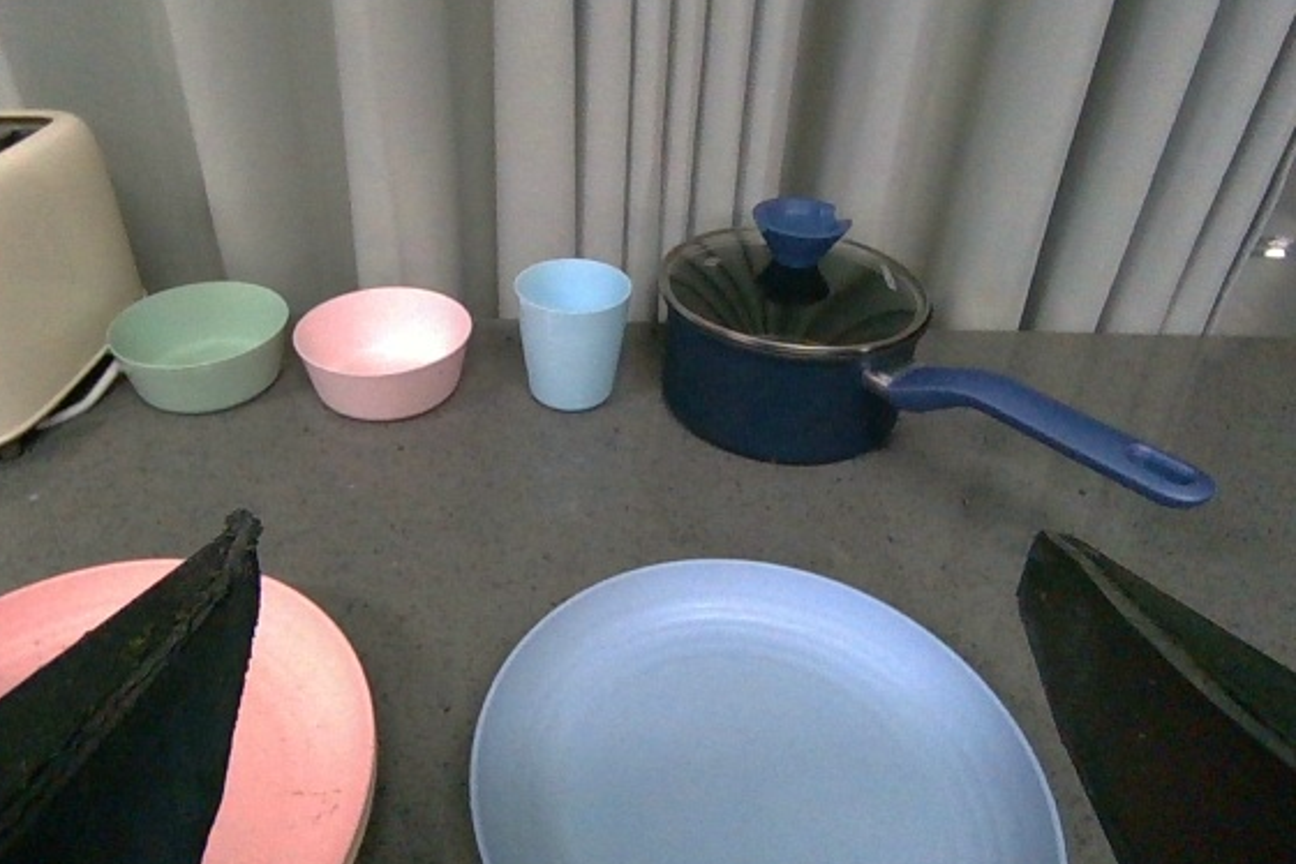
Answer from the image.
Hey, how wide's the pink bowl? roughly 4.3 in
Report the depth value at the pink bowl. roughly 26.1 in
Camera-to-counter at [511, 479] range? roughly 21.8 in
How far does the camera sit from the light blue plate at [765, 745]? roughly 15.4 in
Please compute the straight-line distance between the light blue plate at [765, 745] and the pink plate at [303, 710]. roughly 7.7 in
